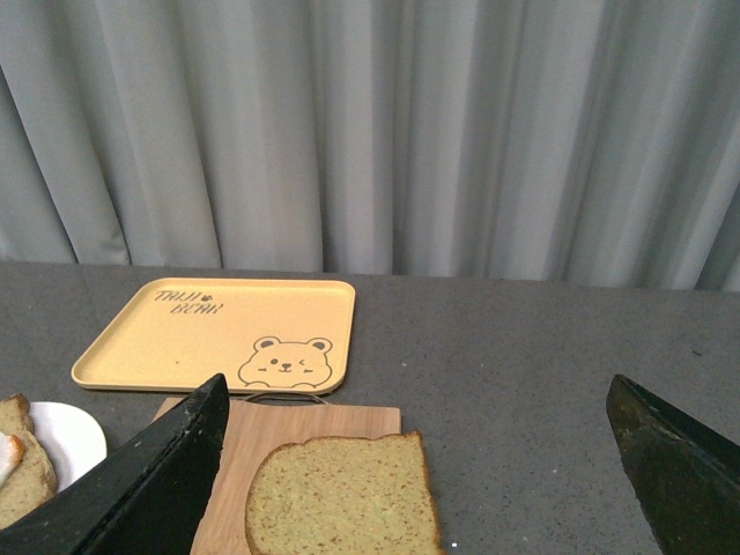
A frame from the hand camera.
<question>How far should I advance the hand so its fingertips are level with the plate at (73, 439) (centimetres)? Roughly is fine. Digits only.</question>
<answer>21</answer>
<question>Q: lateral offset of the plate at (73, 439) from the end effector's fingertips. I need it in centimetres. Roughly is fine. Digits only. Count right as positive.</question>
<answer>-28</answer>
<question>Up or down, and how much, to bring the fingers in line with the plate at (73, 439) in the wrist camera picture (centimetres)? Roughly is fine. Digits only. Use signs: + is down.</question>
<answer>26</answer>
